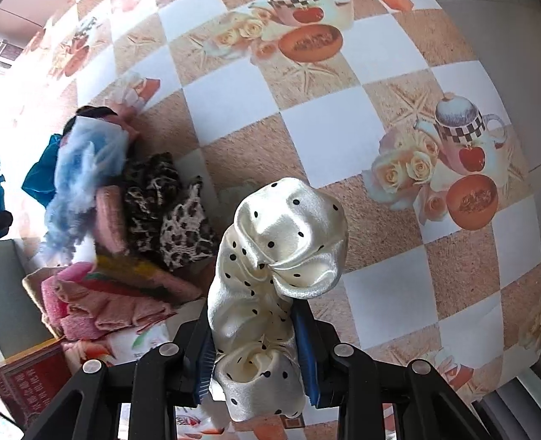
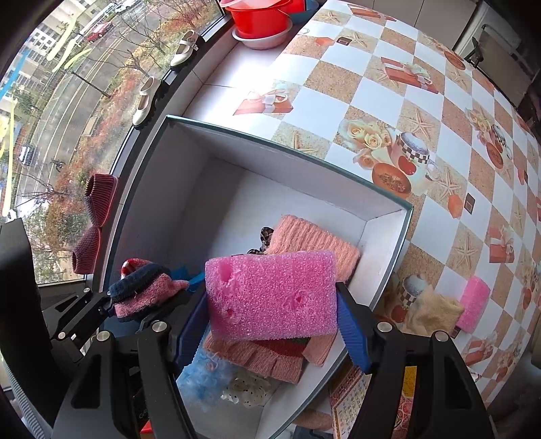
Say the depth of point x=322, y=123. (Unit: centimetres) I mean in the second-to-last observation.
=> approximately 19.9 centimetres
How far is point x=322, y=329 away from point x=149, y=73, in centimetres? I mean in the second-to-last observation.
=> approximately 28.0 centimetres
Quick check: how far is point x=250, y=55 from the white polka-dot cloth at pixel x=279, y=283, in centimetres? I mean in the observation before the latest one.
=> approximately 21.1 centimetres
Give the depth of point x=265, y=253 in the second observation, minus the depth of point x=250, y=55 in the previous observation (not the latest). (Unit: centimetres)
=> -3.4 centimetres
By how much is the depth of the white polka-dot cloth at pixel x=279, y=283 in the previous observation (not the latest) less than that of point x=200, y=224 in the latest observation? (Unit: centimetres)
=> 14.2 centimetres
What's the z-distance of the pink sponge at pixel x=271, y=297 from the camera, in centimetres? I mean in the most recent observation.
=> approximately 10.0 centimetres
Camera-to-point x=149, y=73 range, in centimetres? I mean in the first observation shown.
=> approximately 22.3 centimetres
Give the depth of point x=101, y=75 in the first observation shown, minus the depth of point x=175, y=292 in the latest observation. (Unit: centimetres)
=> 9.3 centimetres
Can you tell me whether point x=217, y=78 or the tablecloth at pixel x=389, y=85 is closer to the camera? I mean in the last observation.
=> the tablecloth at pixel x=389, y=85
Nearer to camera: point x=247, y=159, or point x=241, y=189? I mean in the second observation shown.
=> point x=247, y=159
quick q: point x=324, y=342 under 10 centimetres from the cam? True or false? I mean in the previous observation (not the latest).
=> true
